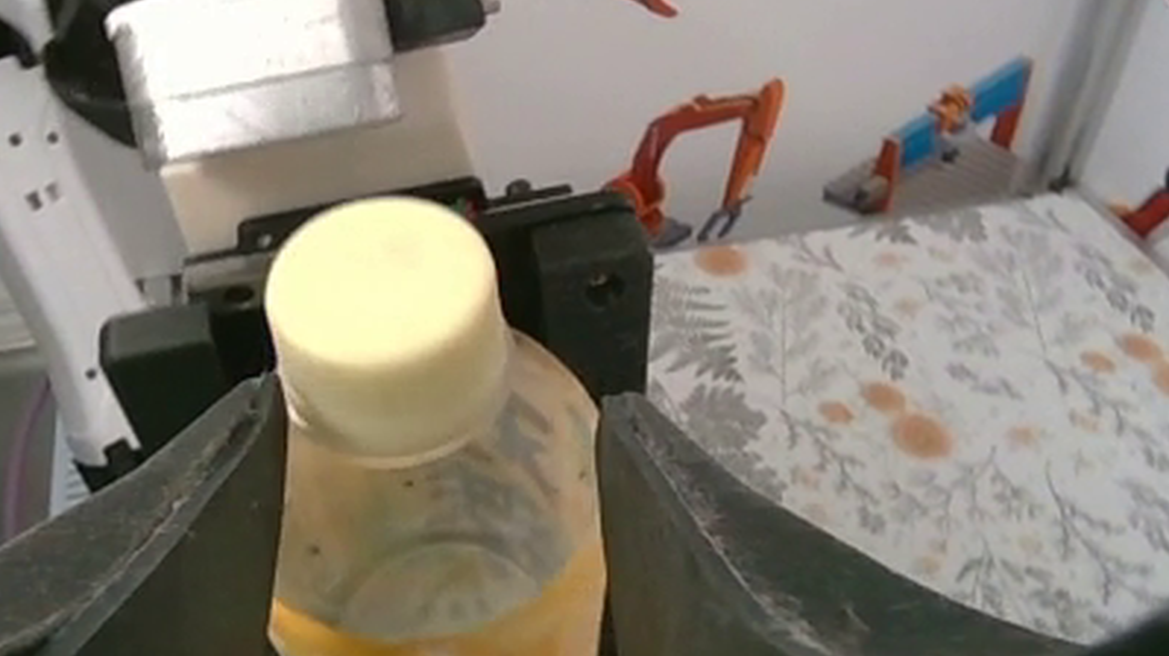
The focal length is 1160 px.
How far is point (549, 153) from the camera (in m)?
0.926
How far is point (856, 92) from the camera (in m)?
0.956
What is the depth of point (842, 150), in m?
0.992
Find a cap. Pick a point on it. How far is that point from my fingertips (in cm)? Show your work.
Where the fingertips would meet: at (440, 413), depth: about 14.9 cm
Cap: at (382, 323), depth: about 14.1 cm
Ahead = object depth - fingertip depth = 14.1 - 14.9 = -0.8 cm
Right of the fingertips: about -0.7 cm
Down from the fingertips: about -1.2 cm
Total distance = sqrt(ahead^2 + right^2 + down^2) = sqrt((-0.8)^2 + (-0.7)^2 + (-1.2)^2) = 1.6 cm
